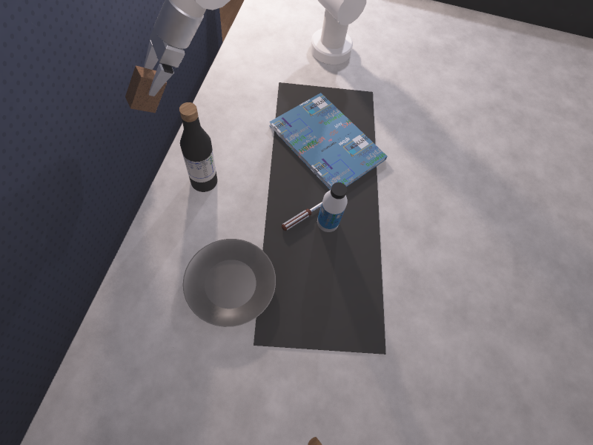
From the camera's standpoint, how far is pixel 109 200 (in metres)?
1.083

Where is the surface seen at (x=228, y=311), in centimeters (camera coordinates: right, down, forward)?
(-13.0, 17.0, 76.5)

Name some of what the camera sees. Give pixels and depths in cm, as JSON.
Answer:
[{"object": "book", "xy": [328, 142], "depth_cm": 96.0}, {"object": "screwdriver", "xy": [299, 217], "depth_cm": 85.8}, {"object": "bottle", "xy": [333, 208], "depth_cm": 77.7}, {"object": "plate", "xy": [229, 282], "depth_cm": 79.3}]

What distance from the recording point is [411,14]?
4.052 feet

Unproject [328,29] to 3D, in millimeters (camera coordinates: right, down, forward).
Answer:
(84, -503, 1037)

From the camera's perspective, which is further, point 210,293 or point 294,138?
point 294,138

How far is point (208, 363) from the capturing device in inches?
28.67

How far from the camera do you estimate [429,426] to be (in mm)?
712

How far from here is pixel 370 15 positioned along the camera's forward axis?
3.985 feet

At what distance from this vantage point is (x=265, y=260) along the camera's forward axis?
0.804m

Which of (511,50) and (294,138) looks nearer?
(294,138)

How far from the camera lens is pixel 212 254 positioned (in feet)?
2.648

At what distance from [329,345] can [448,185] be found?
48.1 cm

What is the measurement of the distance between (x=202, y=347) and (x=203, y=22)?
3.788ft

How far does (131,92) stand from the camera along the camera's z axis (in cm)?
86.8

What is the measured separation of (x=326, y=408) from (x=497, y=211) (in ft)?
1.936

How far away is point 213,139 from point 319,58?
1.279 feet
